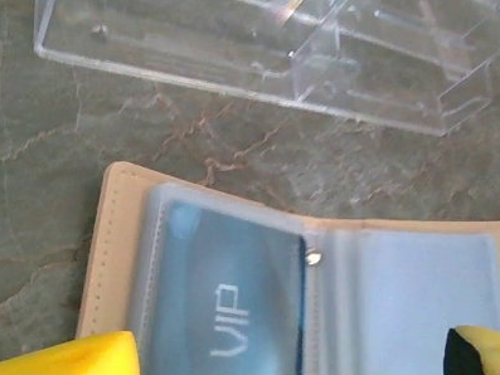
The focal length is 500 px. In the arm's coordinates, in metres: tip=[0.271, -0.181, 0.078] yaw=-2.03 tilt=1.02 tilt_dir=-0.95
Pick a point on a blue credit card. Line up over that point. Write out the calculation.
Blue credit card: pixel (222, 349)
Spot straight below the gripper: (172, 363)
Error right in the image: about 0.015 m
Error up in the image: about 0.004 m
Image right, in the arm's axes = (cos(yaw), sin(yaw)) = (cos(-2.03), sin(-2.03)) = (-0.443, -0.896)
Image up, in the arm's axes = (-sin(yaw), cos(yaw)) = (0.896, -0.443)
Move = error right * image right + error up * image up = 0.015 * (-0.443, -0.896) + 0.004 * (0.896, -0.443) = (-0.003, -0.015) m
New position = tip + move = (0.271, -0.181) + (-0.003, -0.015) = (0.268, -0.196) m
Distance to move = sqrt((-0.003)^2 + (-0.015)^2) = 0.015 m
Lined up before moving (within 0.02 m)? 0.015 < 0.02, so yes
